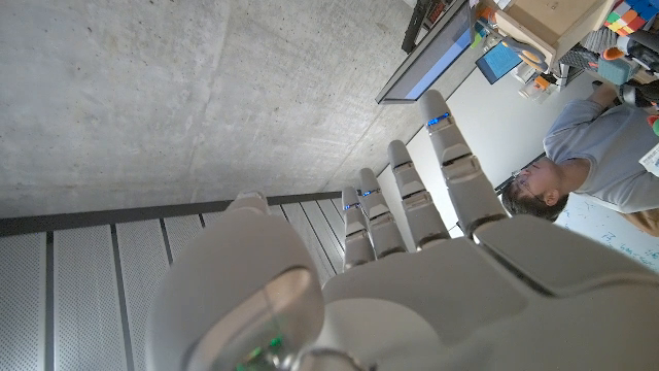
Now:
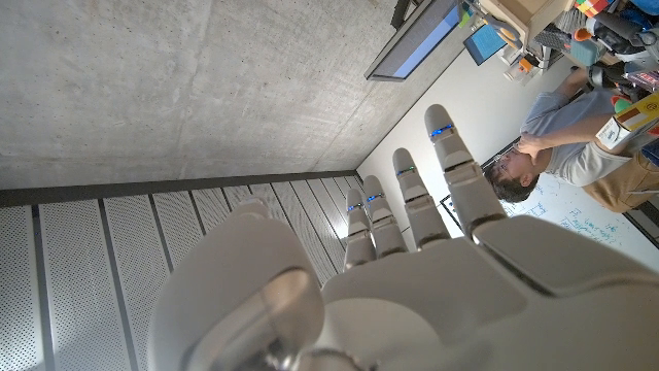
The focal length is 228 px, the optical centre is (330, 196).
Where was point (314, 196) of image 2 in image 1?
[324, 215]
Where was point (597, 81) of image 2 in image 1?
[630, 100]
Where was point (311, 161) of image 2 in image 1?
[321, 181]
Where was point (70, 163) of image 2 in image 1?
[86, 190]
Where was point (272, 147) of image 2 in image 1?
[282, 170]
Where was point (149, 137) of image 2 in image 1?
[162, 163]
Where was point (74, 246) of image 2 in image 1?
[84, 273]
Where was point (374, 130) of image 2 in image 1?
[385, 150]
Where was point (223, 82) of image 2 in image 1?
[235, 109]
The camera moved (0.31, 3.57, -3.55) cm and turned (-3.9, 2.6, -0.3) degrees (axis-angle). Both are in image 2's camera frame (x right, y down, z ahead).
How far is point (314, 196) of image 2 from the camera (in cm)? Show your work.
In image 1: (324, 215)
Lens distortion: small
Without the rotation = (324, 215) rotated by (3.9, -2.6, 0.3) degrees = (314, 199)
Disparity in y = 199 - 196 = 3 px, too small to triangulate
Depth ≈ 209.0 cm
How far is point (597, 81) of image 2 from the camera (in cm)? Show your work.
In image 1: (630, 100)
Lens distortion: small, but non-square pixels can throw off triangulation
Depth ≈ 71.0 cm
